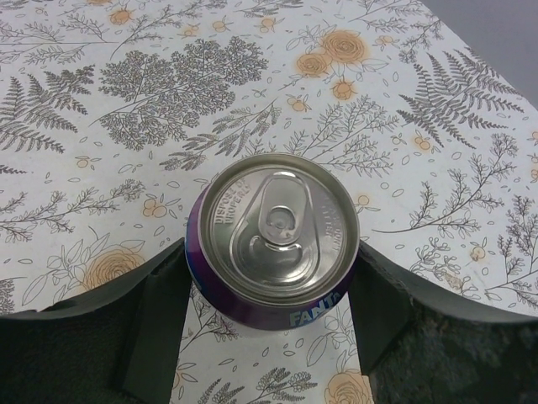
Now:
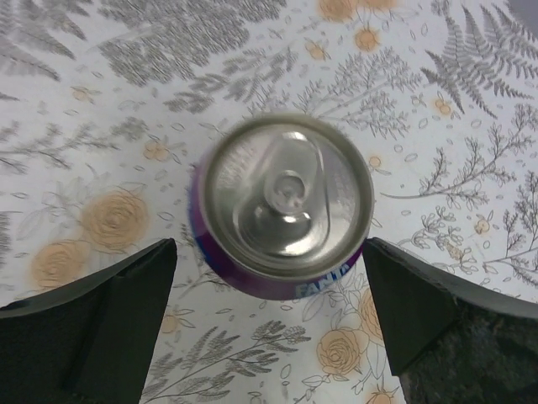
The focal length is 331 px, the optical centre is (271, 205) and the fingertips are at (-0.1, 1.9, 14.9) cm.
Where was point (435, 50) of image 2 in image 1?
[408, 94]
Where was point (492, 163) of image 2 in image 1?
[478, 191]
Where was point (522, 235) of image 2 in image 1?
[519, 258]
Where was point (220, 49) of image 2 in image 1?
[209, 111]
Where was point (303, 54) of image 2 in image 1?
[286, 108]
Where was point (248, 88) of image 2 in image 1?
[237, 143]
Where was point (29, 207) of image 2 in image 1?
[33, 272]
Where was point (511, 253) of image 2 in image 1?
[512, 278]
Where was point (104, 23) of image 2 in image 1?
[104, 99]
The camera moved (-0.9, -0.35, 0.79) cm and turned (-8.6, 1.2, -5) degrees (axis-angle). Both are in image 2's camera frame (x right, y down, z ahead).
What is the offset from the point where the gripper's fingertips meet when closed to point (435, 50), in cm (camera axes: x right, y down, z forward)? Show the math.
In image 1: (408, 94)
Lens distortion: small
Without the rotation = (408, 94) rotated by (8.6, -1.2, 5) degrees = (420, 50)
Parallax in x = 420 - 435 = -15 px
Pixels from centre = 420 - 271 = 149 px
Depth = (focal length * move right - pixels from centre * move ahead) / parallax = (331 * (-0.9) - 149 * 0.79) / (-15) = (-297.9 - 117.71) / (-15) = -415.61 / (-15) = 27.7 cm
Right of the camera: about 13.9 cm
Down from the camera: about -13.2 cm
From the fingertips = (right, down, depth) - fingertips = (13.9, -13.2, 27.7) - (-0.1, 1.9, 14.9) = (14.0, -15.1, 12.8) cm
Between the fingers? no
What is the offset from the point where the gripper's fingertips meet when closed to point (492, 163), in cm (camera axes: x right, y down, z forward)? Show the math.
In image 1: (478, 191)
Lens distortion: small
Without the rotation = (478, 191) rotated by (8.6, -1.2, 5) degrees = (474, 159)
Parallax in x = 474 - 492 = -18 px
Pixels from centre = 474 - 271 = 203 px
Depth = (focal length * move right - pixels from centre * move ahead) / parallax = (331 * (-0.9) - 203 * 0.79) / (-18) = (-297.9 - 160.37) / (-18) = -458.27 / (-18) = 25.5 cm
Right of the camera: about 17.3 cm
Down from the camera: about -3.3 cm
From the fingertips = (right, down, depth) - fingertips = (17.3, -3.3, 25.5) - (-0.1, 1.9, 14.9) = (17.4, -5.2, 10.6) cm
Between the fingers? no
